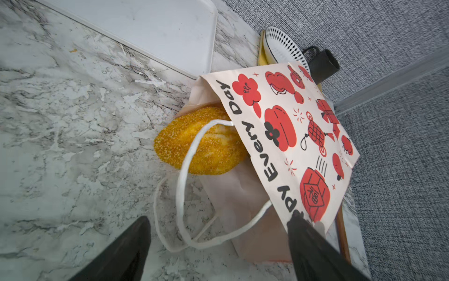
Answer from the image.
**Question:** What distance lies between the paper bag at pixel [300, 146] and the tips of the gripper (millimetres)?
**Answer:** 162

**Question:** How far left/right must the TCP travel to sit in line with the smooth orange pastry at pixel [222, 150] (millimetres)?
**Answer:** right by 3

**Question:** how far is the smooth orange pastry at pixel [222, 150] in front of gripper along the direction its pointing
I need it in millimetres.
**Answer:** 118

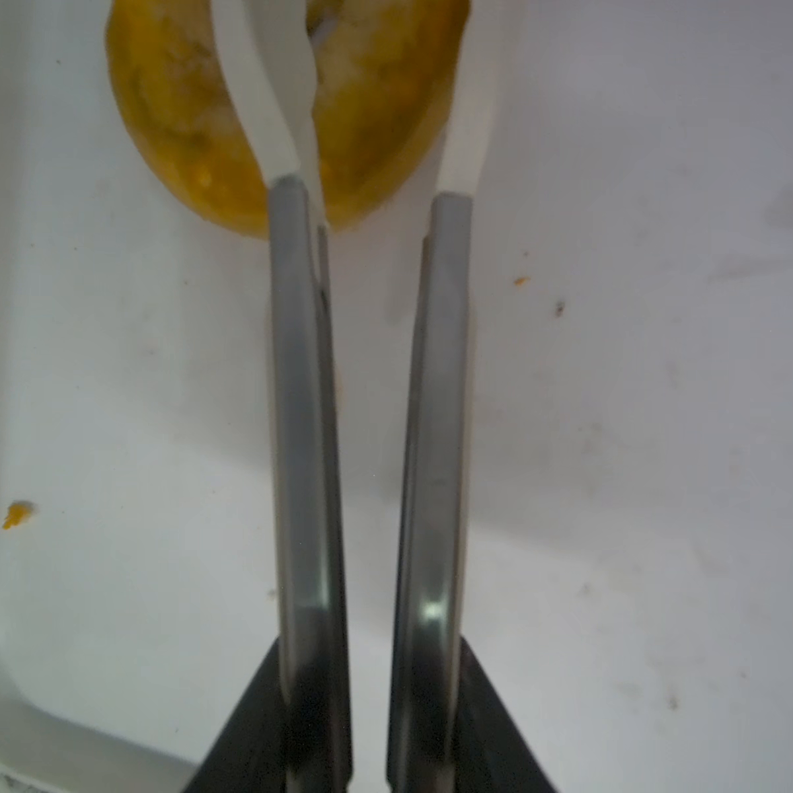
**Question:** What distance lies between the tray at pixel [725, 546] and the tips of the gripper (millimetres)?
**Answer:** 96

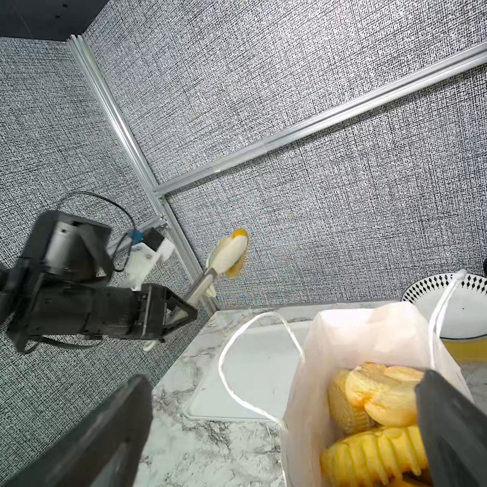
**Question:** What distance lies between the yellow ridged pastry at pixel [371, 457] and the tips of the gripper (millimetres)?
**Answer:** 240

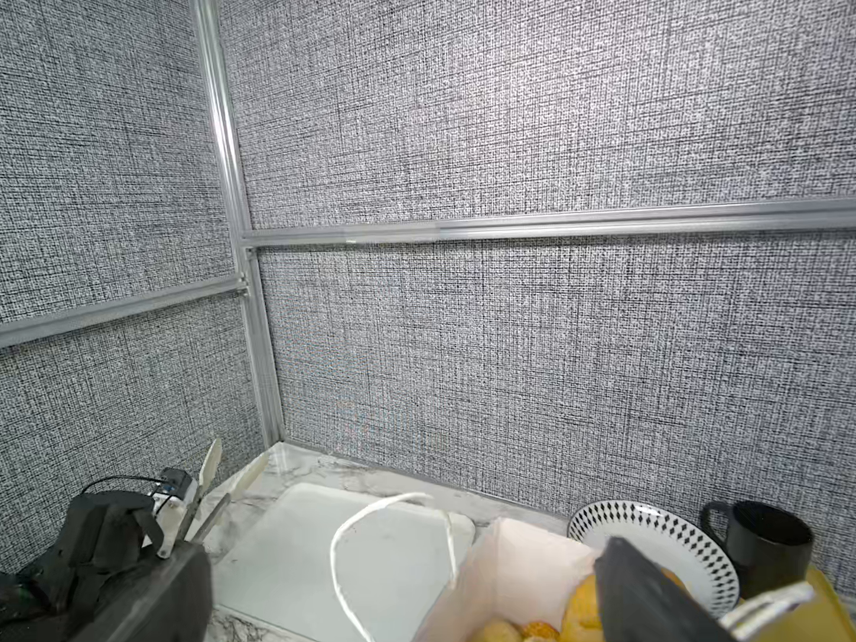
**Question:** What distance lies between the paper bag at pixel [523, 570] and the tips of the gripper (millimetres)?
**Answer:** 283

